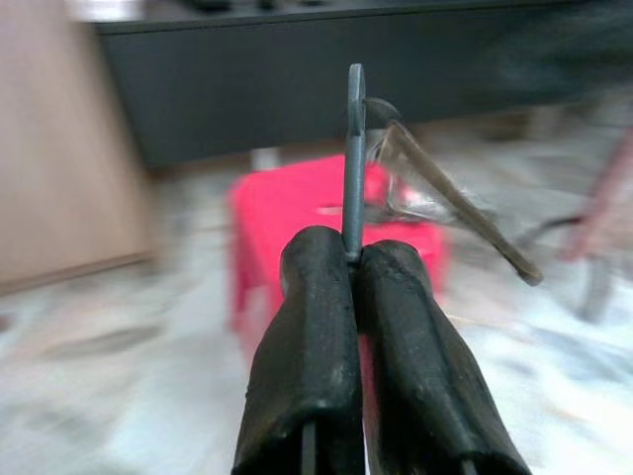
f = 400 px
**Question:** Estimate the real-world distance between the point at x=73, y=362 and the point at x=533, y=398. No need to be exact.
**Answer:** 104 cm

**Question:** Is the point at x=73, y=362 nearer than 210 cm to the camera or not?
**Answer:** yes

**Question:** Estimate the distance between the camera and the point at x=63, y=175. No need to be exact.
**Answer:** 83 cm

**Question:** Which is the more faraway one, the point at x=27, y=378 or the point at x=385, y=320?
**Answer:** the point at x=27, y=378

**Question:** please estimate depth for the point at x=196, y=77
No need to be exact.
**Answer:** 94 cm

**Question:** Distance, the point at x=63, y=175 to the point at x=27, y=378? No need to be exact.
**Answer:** 46 cm

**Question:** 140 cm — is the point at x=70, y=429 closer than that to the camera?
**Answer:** yes

